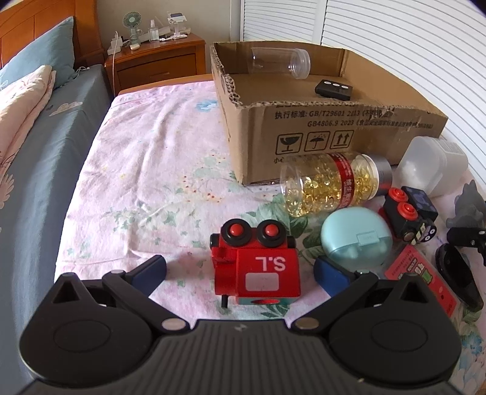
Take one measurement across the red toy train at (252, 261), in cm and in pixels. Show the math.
Real size ≈ 4.9 cm
Edge pixels: (213, 264), (297, 259)
Size in the image = √((297 - 213)² + (264 - 259)²) = 84 px
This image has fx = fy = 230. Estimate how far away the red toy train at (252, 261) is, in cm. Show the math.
Depth = focal length × real size / size in the image = 230 × 4.9 / 84 = 13.4 cm
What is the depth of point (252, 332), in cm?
5.6
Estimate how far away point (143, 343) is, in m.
0.05
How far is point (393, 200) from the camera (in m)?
0.15
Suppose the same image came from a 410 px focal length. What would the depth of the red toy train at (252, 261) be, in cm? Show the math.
Depth = focal length × real size / size in the image = 410 × 4.9 / 84 = 23.9 cm
